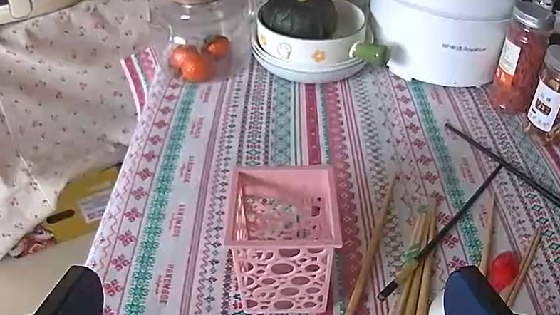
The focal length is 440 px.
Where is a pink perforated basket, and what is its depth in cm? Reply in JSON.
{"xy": [283, 225], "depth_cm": 37.3}
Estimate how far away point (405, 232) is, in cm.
40.8
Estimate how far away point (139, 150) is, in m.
0.50
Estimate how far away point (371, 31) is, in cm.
61.7
